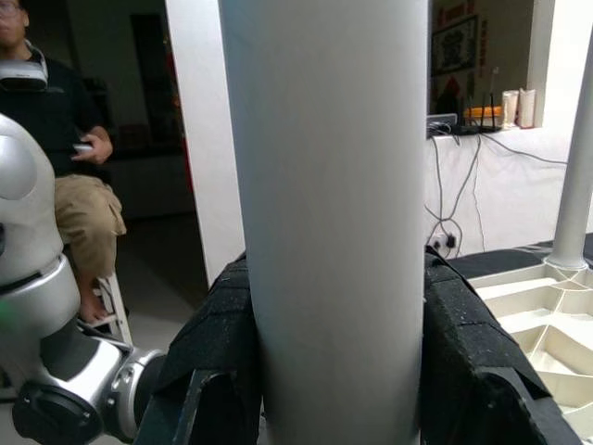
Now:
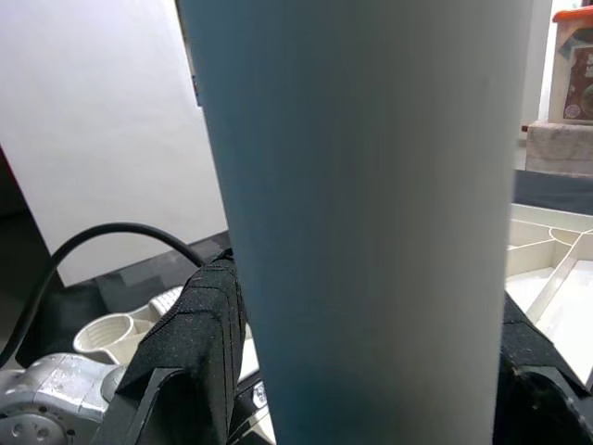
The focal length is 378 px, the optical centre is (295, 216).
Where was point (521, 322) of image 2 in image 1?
on the gripper
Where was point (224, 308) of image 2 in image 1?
on the gripper
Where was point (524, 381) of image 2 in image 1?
on the gripper
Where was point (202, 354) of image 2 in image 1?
on the gripper
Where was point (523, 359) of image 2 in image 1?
on the gripper
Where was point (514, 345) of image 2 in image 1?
on the gripper
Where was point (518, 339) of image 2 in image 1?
on the gripper
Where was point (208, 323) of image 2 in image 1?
on the gripper
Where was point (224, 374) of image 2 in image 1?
on the gripper
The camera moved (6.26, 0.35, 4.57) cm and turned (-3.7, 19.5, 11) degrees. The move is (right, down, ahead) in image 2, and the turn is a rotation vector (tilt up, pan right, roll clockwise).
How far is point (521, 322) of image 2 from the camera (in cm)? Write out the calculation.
In image 1: it moves with the camera, so can't triangulate
Depth by eye ≈ 7.1 cm
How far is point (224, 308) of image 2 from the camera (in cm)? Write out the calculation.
In image 1: it moves with the camera, so can't triangulate
Depth by eye ≈ 7.3 cm
